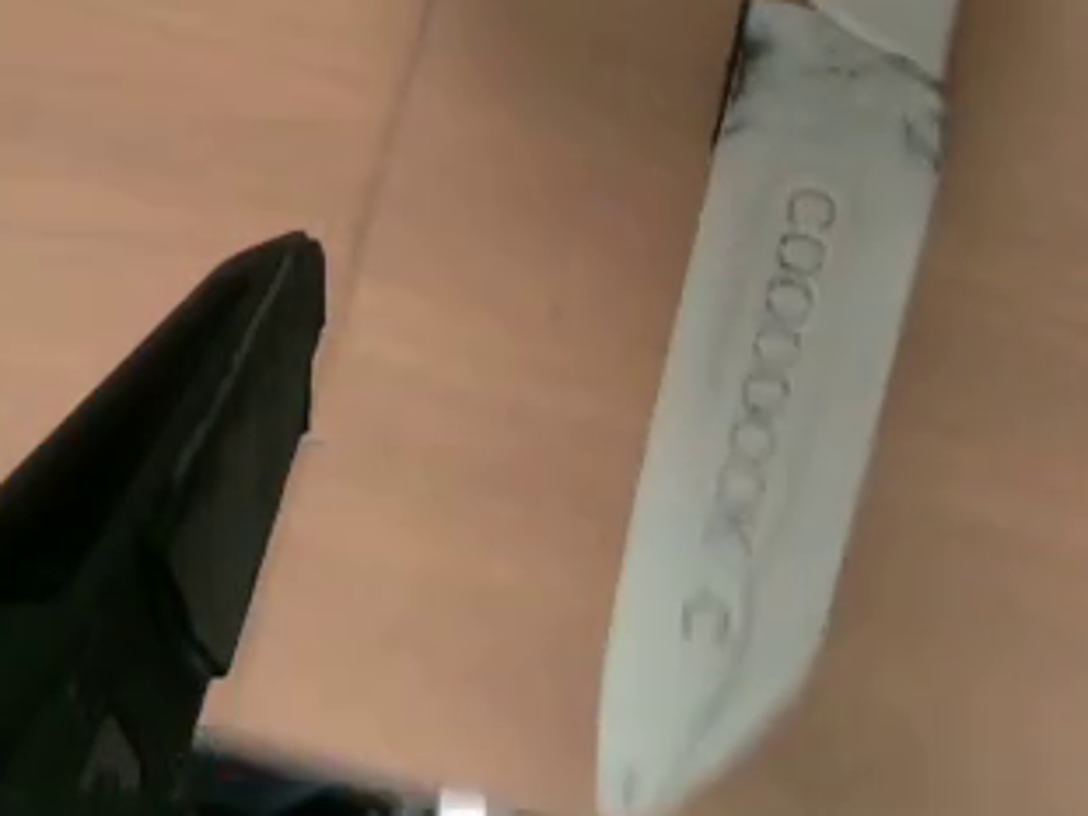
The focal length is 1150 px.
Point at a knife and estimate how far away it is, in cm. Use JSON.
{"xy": [834, 103], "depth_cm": 23.2}
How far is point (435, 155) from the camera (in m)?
0.24
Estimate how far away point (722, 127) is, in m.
0.24
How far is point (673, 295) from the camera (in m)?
0.24
